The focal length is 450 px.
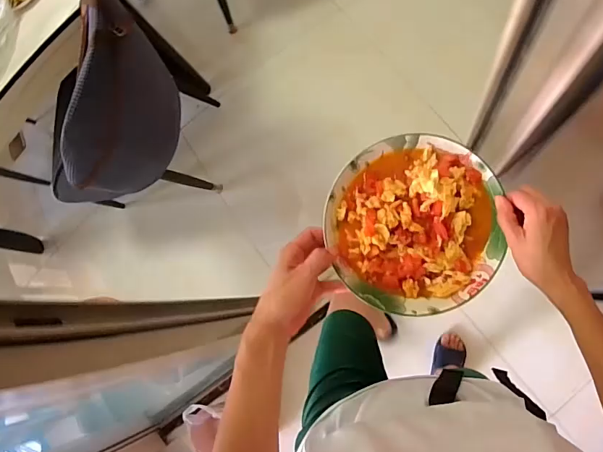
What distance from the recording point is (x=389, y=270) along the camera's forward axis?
0.484m

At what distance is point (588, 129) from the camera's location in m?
1.433

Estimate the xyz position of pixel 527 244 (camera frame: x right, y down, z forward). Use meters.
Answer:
(0.228, 0.022, 0.411)

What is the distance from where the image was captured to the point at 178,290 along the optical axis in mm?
1914

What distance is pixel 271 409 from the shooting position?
17.70 inches

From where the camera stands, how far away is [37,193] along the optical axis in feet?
6.002

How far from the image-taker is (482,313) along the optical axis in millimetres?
1457

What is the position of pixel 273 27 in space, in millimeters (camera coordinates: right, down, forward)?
(-145, -813, 1724)

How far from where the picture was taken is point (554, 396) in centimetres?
131.4

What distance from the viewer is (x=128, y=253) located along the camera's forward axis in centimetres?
183.9

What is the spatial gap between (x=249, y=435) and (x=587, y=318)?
371mm

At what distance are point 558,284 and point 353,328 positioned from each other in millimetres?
479

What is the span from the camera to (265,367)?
0.452m

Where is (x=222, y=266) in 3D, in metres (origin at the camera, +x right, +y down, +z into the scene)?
(-0.336, 0.170, 1.849)
